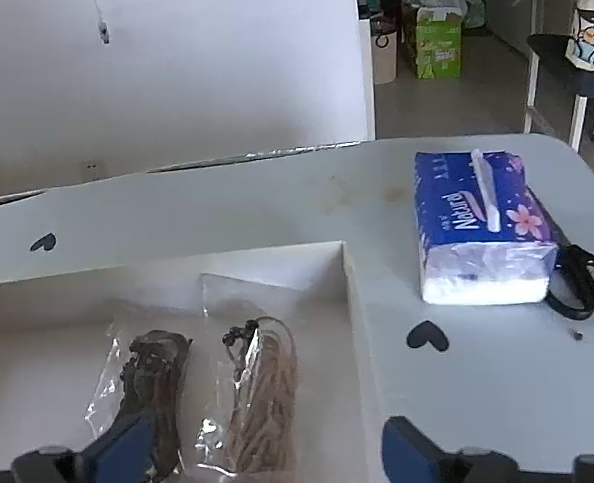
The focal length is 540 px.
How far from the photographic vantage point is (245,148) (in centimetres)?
141.0

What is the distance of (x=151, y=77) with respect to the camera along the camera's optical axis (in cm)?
126.2

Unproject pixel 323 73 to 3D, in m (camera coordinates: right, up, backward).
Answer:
(0.067, 0.413, -1.290)

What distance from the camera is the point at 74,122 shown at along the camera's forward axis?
1.316m

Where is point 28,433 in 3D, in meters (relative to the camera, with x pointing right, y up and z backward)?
(-0.175, -0.122, -0.306)

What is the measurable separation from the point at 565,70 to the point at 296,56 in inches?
30.53

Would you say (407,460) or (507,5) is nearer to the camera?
(407,460)

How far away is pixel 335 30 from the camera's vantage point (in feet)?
4.005

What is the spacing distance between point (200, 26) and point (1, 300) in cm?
99.6

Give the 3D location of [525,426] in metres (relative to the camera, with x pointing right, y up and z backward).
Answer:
(0.132, -0.103, -0.278)

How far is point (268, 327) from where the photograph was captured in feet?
1.112

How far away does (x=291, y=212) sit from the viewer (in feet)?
1.512

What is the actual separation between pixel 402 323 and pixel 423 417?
0.074m

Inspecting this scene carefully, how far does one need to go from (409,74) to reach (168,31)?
1.526m

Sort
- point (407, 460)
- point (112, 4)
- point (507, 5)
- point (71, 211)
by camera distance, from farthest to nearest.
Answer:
point (507, 5) > point (112, 4) > point (71, 211) > point (407, 460)

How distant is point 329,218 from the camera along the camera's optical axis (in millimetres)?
447

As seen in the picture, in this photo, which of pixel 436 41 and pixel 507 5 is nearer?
pixel 436 41

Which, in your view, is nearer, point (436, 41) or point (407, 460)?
point (407, 460)

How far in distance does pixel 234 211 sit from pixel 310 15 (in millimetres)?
884

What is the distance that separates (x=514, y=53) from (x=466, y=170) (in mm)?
2630

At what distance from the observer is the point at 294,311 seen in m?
0.364

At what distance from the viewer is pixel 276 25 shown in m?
1.204

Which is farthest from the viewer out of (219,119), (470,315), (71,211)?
(219,119)
